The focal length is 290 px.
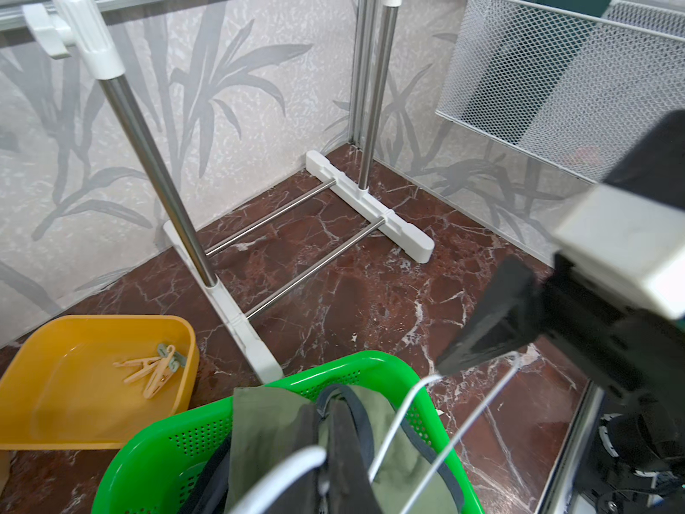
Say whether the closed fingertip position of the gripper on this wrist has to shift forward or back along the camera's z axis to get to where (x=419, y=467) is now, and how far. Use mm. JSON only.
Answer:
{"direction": "forward", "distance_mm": 194}

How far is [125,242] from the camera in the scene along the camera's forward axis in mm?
532

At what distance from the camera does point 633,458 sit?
0.40 m

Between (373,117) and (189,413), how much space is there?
506mm

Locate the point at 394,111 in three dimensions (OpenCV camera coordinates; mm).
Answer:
(134, -362, 773)

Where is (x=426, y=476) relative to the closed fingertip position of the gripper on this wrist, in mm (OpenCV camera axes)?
(82, 139, 175)

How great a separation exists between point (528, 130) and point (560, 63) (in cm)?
8.9

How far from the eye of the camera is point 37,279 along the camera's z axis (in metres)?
0.45

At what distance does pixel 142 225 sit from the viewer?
0.54 meters

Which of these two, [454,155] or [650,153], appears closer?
[650,153]

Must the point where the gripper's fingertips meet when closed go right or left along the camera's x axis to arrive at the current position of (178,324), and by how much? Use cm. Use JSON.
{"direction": "left", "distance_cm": 24.6}

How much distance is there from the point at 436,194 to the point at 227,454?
2.248ft

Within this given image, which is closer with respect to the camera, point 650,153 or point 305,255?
point 650,153

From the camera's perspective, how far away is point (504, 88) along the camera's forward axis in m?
0.49

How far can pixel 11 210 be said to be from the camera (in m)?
0.38

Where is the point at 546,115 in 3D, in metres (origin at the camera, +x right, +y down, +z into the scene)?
(0.321, -0.211, 0.479)

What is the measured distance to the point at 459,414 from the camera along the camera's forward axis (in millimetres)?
444

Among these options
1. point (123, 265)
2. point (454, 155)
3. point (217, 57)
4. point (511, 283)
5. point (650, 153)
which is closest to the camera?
point (650, 153)

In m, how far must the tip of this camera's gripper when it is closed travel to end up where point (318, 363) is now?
0.39

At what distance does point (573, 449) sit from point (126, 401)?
644 mm

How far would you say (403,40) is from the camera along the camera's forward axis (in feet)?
2.17

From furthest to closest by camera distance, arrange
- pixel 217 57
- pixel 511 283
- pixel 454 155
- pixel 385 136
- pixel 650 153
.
pixel 385 136, pixel 454 155, pixel 217 57, pixel 511 283, pixel 650 153

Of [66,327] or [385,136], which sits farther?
[385,136]

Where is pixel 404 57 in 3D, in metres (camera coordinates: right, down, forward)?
(0.141, -0.435, 0.681)

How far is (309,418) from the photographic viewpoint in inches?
3.34

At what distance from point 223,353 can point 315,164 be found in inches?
18.36

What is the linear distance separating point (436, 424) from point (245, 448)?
0.22 metres
